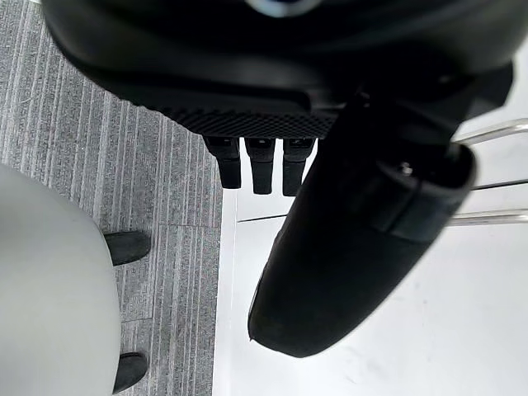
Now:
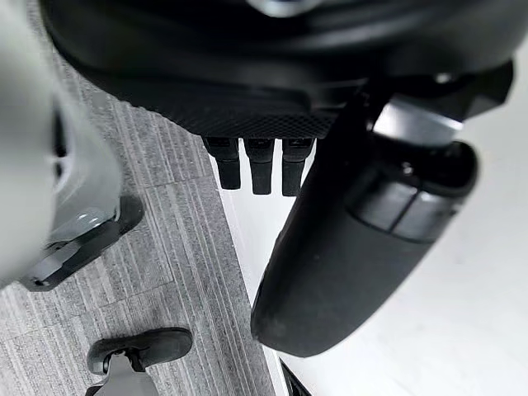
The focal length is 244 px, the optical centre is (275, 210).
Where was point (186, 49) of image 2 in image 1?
on the gripper
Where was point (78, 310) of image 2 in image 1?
hidden
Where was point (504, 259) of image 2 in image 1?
[449, 362]
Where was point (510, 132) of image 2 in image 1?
[459, 298]
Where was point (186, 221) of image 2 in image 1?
[184, 263]
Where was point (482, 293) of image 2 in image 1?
[435, 380]
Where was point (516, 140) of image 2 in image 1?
[462, 303]
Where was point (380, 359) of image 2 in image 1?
out of view
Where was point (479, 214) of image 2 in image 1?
[440, 334]
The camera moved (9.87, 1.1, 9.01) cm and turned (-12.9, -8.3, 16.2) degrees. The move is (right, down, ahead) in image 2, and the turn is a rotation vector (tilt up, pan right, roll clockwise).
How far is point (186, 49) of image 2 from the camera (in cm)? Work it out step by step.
Same point in image 1: it moves with the camera, so can't triangulate
Depth by eye ~ 4.4 cm
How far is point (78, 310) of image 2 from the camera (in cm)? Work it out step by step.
Same point in image 1: hidden, so can't triangulate
Depth by eye ~ 51.4 cm
